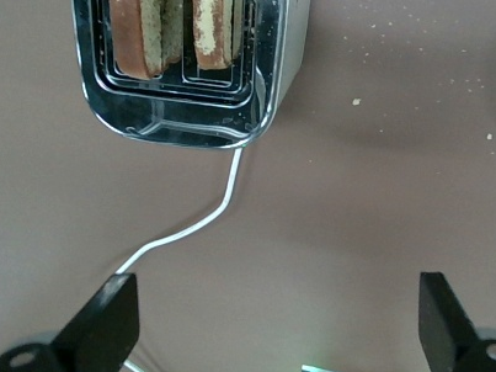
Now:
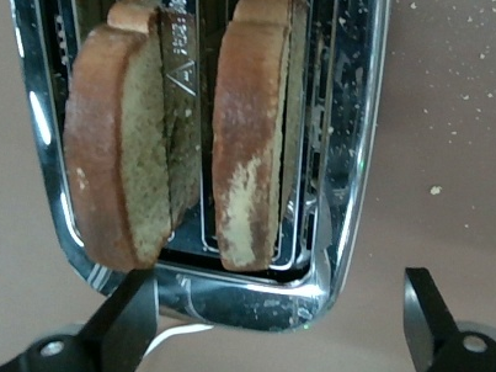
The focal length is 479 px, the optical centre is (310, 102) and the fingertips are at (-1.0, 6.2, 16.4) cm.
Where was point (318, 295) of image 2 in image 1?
[258, 109]
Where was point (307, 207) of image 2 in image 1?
[248, 50]
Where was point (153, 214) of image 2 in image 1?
[153, 43]
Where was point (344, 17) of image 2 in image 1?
out of view
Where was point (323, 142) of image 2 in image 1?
out of view
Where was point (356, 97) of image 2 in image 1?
out of view
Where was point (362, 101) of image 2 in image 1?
out of view
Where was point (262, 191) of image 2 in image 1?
out of view
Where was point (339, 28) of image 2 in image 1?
out of view
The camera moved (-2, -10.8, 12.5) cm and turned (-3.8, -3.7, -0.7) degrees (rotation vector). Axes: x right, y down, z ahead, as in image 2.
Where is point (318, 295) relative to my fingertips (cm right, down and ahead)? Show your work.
In image 1: (258, 109)
Lens distortion: small
With the camera's turn undone = (258, 109) rotated by (3.8, 3.7, 0.7) degrees = (289, 77)
Shift in y = 77 - 295 = -218 px
Pixels from centre = 77 - 102 = -25 px
Depth = (focal length * move down - pixels from centre * move ahead) / shift = (479 * (-10.8) - (-25) * 12.5) / (-218) = (-5173.2 - (-312.5)) / (-218) = -4860.7 / (-218) = 22.3 cm
Right of the camera = (x - centre x) * depth / focal length = (318 - 310) * 22.3 / 479 = 0.4 cm
Down from the camera = (y - centre y) * depth / focal length = (295 - 102) * 22.3 / 479 = 9.0 cm
Offset = (right, down, depth) - fingertips = (0.4, 9.0, 22.3) - (-1.0, 6.2, 16.4) = (1.4, 2.8, 5.9) cm
Between the fingers? no
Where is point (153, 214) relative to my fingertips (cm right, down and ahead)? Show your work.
In image 1: (153, 43)
Lens distortion: small
With the camera's turn undone = (153, 43) rotated by (3.8, 3.7, 0.7) degrees = (186, 10)
Shift in y = 10 - 214 = -204 px
Pixels from centre = 10 - 102 = -92 px
Depth = (focal length * move down - pixels from centre * move ahead) / shift = (479 * (-10.8) - (-92) * 12.5) / (-204) = (-5173.2 - (-1150)) / (-204) = -4023.2 / (-204) = 19.7 cm
Right of the camera = (x - centre x) * depth / focal length = (153 - 310) * 19.7 / 479 = -6.5 cm
Down from the camera = (y - centre y) * depth / focal length = (214 - 102) * 19.7 / 479 = 4.6 cm
Offset = (right, down, depth) - fingertips = (-6.5, 4.6, 19.7) - (-1.0, 6.2, 16.4) = (-5.5, -1.6, 3.3) cm
Between the fingers? no
